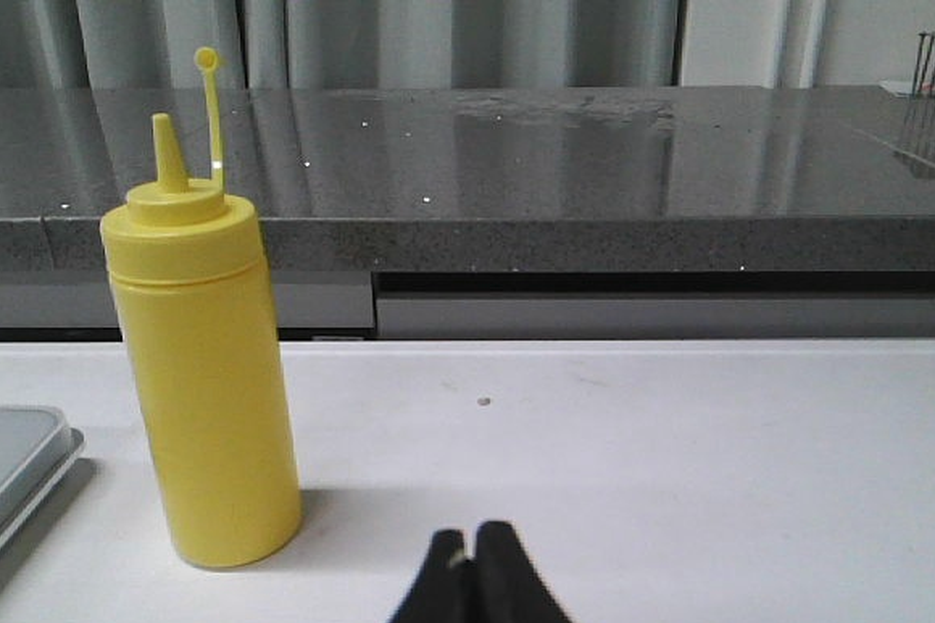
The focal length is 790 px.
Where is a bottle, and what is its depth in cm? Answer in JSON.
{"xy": [189, 270], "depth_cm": 30.3}
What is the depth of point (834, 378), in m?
0.53
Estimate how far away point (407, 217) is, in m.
0.55
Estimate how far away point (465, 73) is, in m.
1.11
